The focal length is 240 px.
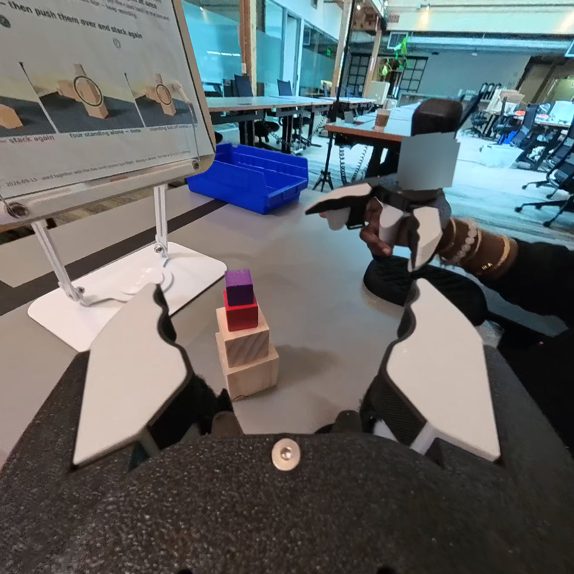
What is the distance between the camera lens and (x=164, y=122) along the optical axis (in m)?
0.289

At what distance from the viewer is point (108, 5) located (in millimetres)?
228

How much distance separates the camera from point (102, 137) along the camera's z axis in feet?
0.772

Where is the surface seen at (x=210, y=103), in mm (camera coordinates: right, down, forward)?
(-706, -1699, 2235)

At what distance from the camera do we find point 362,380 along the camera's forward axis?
27.2cm

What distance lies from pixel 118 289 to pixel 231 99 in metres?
3.454

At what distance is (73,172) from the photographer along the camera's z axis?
218 mm

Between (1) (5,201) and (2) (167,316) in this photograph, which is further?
(1) (5,201)

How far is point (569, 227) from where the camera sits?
8.474ft

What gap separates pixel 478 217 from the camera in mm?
2614

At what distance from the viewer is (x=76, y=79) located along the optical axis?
0.215 m

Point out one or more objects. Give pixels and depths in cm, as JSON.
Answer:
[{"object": "large wood cube", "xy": [252, 377], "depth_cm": 23.0}, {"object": "smaller wood cube", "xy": [245, 343], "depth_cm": 20.3}, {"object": "red cube", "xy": [241, 315], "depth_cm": 19.1}, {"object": "sign board", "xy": [93, 93], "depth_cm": 22.6}, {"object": "grey table", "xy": [310, 254], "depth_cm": 47.4}, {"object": "purple cube", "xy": [238, 287], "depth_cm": 17.7}]

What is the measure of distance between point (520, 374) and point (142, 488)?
40.6 cm

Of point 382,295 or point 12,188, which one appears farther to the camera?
point 382,295

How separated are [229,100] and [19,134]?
3.346 m

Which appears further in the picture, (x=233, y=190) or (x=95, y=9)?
(x=233, y=190)

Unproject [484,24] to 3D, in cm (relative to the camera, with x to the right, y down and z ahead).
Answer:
(387.9, -515.5, 473.7)

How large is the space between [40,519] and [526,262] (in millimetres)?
477
